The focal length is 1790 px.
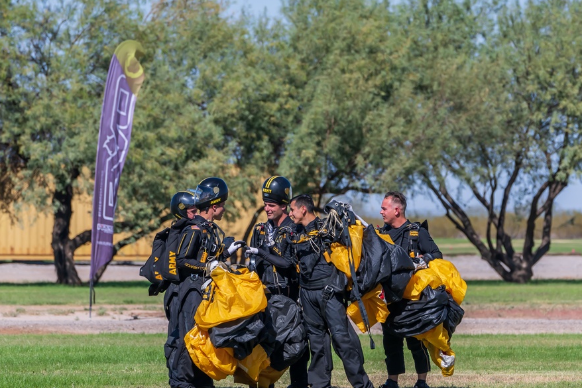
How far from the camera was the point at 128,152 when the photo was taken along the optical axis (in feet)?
186

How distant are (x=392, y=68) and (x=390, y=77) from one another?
3.18ft

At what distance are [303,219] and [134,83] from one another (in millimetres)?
22365

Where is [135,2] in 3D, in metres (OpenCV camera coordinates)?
(-5.44, -6.71, 62.79)

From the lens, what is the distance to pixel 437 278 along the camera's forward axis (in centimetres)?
1670

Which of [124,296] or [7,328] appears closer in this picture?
[7,328]

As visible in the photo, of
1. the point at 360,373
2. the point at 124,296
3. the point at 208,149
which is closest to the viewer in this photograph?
the point at 360,373

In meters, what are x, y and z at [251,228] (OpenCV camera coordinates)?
(-1.51, 1.32, 68.76)

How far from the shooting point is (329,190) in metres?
67.2

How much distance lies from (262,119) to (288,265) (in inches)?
1939

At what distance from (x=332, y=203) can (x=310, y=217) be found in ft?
1.46

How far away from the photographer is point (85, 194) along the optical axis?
2666 inches

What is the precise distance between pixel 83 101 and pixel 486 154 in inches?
639

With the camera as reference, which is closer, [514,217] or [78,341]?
[78,341]

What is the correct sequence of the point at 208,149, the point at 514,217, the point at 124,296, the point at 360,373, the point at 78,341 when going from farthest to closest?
the point at 514,217
the point at 208,149
the point at 124,296
the point at 78,341
the point at 360,373

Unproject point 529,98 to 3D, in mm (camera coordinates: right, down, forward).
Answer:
(8941, -3571, 67023)

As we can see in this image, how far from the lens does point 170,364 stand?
16538 mm

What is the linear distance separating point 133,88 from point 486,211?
37.0 m

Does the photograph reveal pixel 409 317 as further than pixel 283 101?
No

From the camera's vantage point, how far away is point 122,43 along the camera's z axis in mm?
38383

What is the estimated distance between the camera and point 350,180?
6730cm

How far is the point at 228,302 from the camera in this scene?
15738 millimetres

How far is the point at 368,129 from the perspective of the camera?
211 feet
